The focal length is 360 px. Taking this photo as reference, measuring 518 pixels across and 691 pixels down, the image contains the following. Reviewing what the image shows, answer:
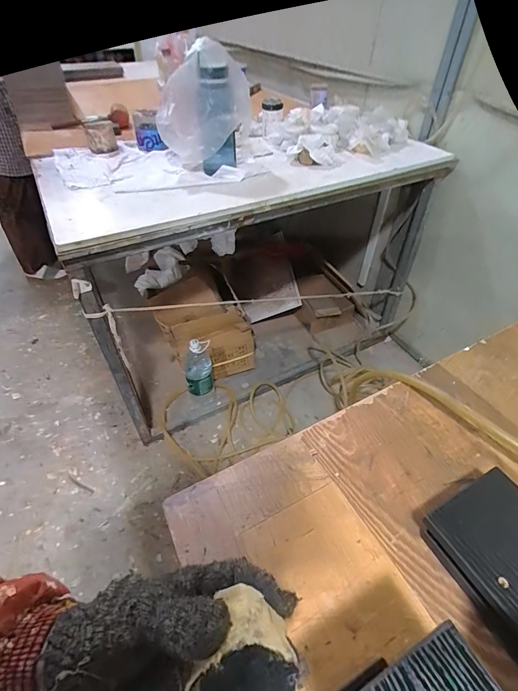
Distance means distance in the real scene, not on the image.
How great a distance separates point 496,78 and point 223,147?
0.895 metres

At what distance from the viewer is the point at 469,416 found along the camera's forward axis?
41.2cm

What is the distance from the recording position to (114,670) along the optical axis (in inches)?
7.71

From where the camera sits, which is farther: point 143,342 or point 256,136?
point 143,342

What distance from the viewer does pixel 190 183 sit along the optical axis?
97.2 cm

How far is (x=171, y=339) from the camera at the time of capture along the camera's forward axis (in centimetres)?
133.6

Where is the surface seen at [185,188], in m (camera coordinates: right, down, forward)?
(-0.200, -0.428, 0.968)

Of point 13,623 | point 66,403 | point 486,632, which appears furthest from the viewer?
point 66,403

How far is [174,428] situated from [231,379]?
0.323m

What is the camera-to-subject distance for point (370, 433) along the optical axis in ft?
1.420

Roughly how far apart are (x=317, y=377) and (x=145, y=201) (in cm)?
100.9

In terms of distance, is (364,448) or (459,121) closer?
(364,448)

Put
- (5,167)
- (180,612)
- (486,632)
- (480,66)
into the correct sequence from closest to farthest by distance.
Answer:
(180,612) < (486,632) < (480,66) < (5,167)

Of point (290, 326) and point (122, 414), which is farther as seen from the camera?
point (290, 326)

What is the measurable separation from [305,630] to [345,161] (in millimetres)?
1221

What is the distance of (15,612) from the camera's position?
232mm

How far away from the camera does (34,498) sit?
3.883 ft

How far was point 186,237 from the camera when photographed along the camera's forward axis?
0.870m

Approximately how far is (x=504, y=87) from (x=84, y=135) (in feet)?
4.411

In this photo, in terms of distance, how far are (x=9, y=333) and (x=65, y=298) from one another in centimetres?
31.9

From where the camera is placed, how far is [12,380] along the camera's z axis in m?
1.512

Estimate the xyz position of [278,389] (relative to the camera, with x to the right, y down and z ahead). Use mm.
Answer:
(80, 184, 1487)

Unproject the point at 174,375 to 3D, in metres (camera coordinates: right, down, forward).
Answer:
(-0.355, 0.127, 1.493)
